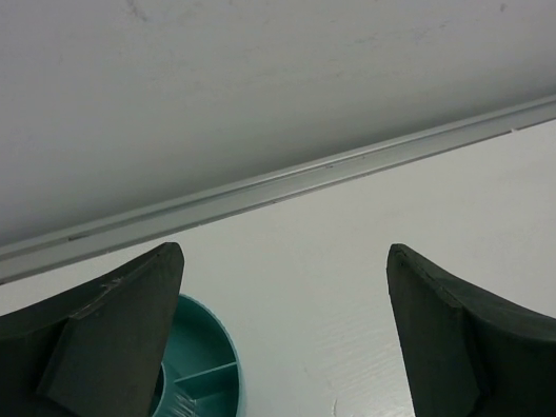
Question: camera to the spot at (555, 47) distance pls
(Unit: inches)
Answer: Somewhere near 20.9 inches.

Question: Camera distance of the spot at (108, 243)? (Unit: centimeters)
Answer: About 45.3 centimeters from the camera.

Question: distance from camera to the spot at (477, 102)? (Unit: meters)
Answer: Roughly 0.567 meters.

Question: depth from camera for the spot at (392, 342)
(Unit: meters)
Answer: I'd say 0.373 meters.

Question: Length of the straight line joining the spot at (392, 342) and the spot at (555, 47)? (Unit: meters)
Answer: approx 0.463 meters

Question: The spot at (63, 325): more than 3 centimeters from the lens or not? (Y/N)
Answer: Y

